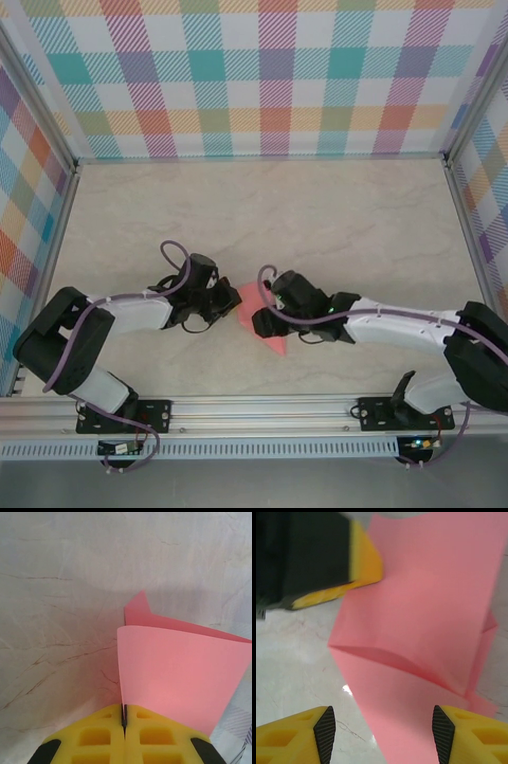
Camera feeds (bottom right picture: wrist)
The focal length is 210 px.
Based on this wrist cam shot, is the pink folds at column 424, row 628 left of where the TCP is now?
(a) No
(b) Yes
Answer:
(a) No
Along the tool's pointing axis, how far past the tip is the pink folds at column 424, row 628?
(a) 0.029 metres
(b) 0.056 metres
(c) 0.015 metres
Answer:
(b) 0.056 metres
